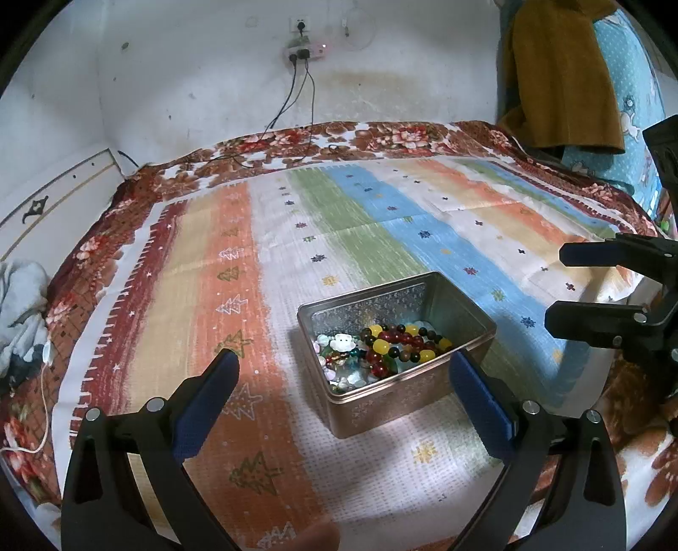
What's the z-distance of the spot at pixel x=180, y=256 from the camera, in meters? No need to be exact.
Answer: 0.41 meters.
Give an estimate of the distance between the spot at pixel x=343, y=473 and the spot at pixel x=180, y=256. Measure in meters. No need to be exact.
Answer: 0.43 meters.
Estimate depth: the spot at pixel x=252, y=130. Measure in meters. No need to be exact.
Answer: 0.98 meters.
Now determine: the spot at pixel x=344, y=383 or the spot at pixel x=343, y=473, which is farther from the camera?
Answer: The spot at pixel x=344, y=383.
